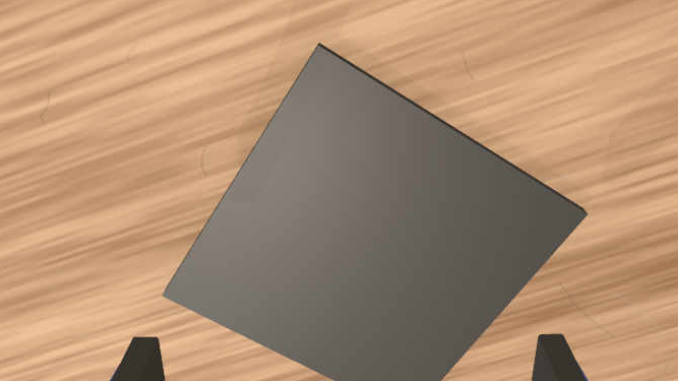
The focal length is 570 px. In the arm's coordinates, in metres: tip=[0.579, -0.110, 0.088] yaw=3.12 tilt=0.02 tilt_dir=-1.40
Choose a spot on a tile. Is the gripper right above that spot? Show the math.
Tile: pixel (369, 234)
Spot straight below the gripper: (349, 279)
Offset right in the picture ≈ 0.006 m
Offset up in the picture ≈ 0.015 m
Picture right, in the arm's axes = (cos(yaw), sin(yaw)) = (cos(3.12), sin(3.12)) = (-1.000, 0.022)
Picture up, in the arm's axes = (-sin(yaw), cos(yaw)) = (-0.022, -1.000)
Move = offset right × picture right + offset up × picture up = 0.006 × (-1.000, 0.022) + 0.015 × (-0.022, -1.000) = (-0.006, -0.015) m
Target = tip + move = (0.579, -0.110) + (-0.006, -0.015) = (0.573, -0.125) m
Length of the move = √((-0.006)² + (-0.015)²) = 0.016 m
Lined up (within 0.02 m)? 0.016 < 0.02, so yes
